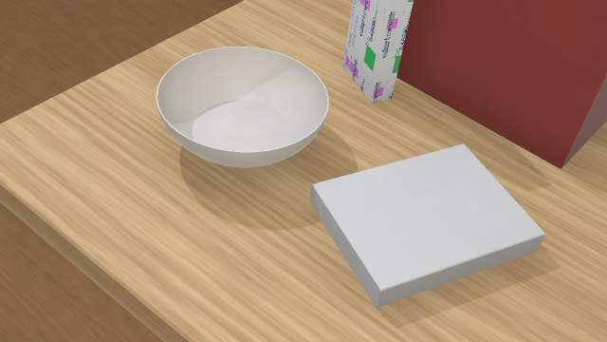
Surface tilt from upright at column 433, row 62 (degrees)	0°
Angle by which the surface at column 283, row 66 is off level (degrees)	72°
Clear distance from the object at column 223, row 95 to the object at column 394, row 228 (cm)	2.7 centimeters
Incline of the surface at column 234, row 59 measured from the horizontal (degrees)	70°
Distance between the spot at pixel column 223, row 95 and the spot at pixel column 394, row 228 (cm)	19.9 centimeters
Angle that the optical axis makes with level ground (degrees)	43°
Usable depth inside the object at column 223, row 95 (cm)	3.8 centimeters
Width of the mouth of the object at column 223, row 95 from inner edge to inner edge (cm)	13.2 centimeters
